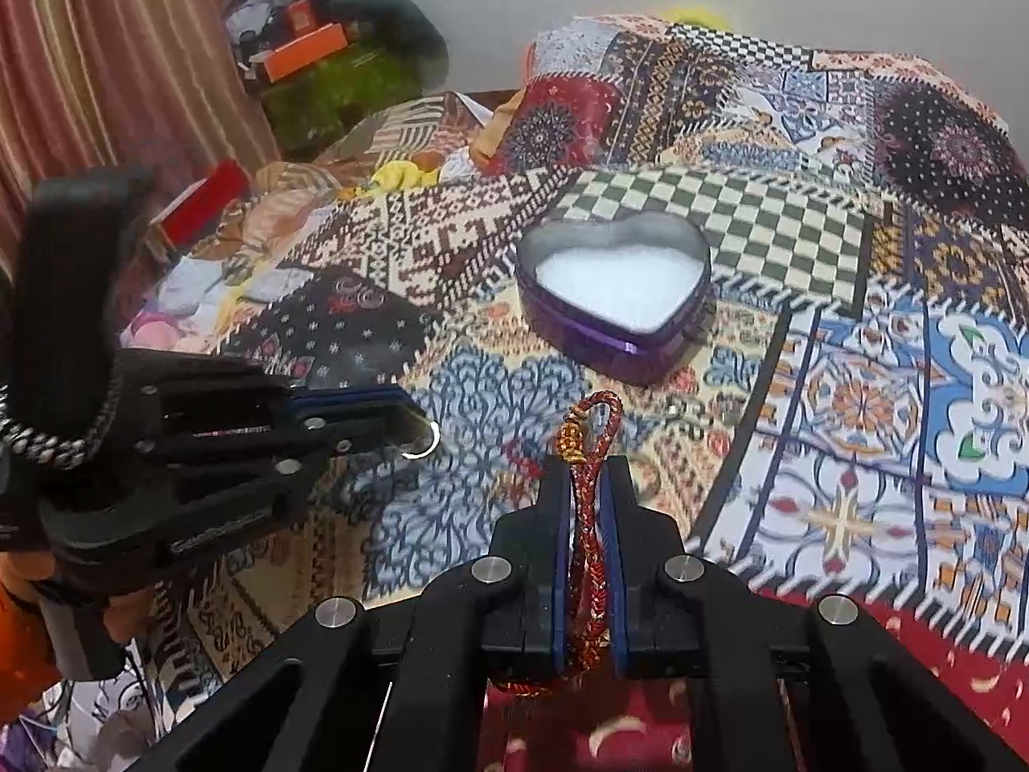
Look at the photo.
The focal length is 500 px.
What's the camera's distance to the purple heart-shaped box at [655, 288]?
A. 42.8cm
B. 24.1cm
B. 24.1cm
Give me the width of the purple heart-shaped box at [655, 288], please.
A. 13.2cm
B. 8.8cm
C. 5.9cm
B. 8.8cm
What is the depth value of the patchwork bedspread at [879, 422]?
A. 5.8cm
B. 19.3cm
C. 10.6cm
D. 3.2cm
B. 19.3cm
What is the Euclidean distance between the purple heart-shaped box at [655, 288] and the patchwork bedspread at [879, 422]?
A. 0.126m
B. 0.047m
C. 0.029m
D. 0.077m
A. 0.126m
